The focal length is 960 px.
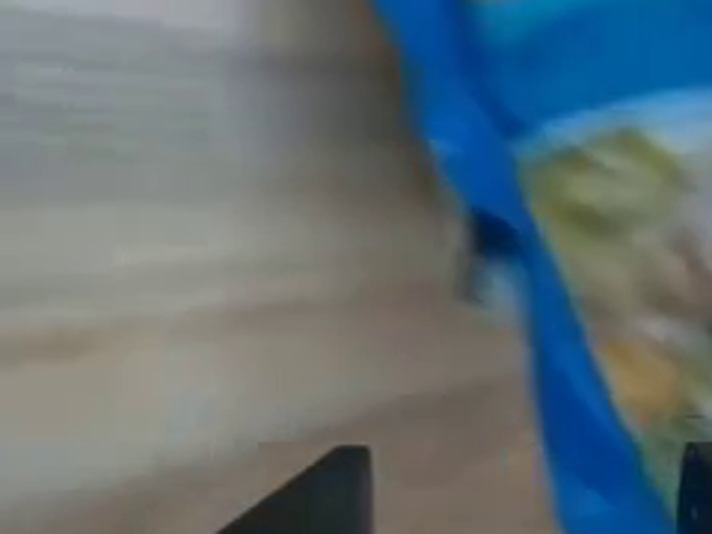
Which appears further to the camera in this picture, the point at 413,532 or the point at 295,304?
the point at 413,532

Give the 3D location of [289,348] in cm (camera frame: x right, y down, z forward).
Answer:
(-0.9, 1.2, 14.2)

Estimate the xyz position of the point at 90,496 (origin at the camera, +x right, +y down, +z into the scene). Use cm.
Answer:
(-3.4, 3.0, 12.5)

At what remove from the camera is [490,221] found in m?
0.128

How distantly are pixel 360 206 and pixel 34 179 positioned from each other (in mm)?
48

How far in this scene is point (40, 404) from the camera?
0.119 metres

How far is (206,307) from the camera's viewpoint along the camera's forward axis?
132 mm

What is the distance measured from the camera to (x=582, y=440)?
127 millimetres

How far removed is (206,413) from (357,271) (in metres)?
0.032

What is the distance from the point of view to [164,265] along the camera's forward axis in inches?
5.01

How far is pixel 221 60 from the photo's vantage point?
5.08 inches

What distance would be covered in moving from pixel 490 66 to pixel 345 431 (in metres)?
0.060

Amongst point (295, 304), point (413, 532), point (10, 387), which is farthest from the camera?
point (413, 532)

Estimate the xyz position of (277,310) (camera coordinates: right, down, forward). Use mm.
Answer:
(-11, 6, 139)

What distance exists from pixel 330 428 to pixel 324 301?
0.020 metres

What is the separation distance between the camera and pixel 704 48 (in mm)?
126

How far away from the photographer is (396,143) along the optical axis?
0.490 ft

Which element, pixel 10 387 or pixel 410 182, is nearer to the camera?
pixel 10 387

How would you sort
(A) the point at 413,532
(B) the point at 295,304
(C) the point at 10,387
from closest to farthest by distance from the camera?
(C) the point at 10,387
(B) the point at 295,304
(A) the point at 413,532

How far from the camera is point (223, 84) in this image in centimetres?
13.0

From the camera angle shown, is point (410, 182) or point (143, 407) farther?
point (410, 182)

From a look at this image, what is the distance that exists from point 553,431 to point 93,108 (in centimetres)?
7.1

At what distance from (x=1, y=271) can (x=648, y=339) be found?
0.268 feet
